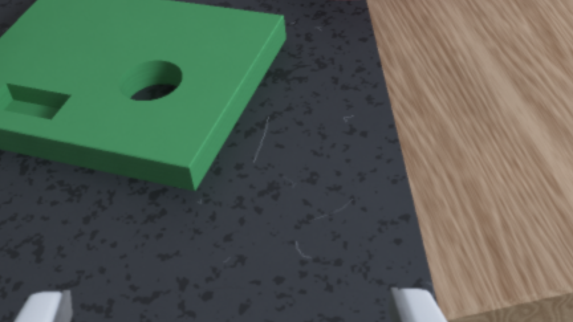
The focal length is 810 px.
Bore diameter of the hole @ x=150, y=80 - 1.2 inches
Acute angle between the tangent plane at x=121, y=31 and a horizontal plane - 0°
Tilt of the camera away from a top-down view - 46°
